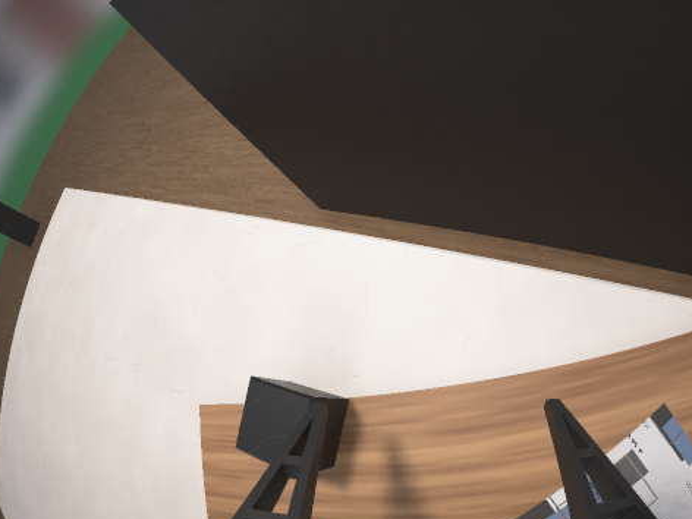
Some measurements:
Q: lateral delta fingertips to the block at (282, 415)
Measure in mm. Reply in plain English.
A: The lateral shift required before the jaws line up with the block at (282, 415) is 62 mm to the left.
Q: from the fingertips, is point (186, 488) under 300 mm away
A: Yes
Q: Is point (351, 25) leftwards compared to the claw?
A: Yes
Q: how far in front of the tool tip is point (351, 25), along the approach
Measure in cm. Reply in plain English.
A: The fingertips would draw even with point (351, 25) after a forward move of 39 cm.
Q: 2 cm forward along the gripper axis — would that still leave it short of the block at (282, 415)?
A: No
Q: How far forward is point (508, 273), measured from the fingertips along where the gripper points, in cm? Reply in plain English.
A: In the pointing direction, the distance still to close between the jaws and point (508, 273) is 6 cm.
